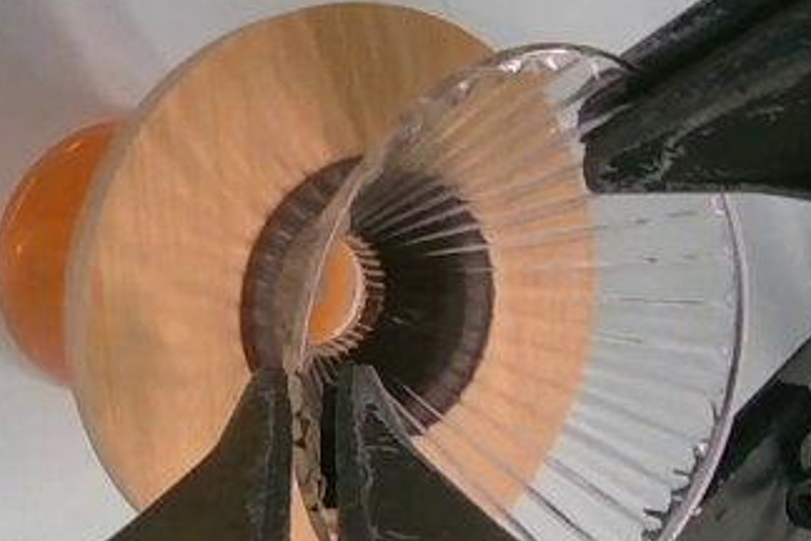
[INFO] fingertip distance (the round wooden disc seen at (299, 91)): 0.06 m.
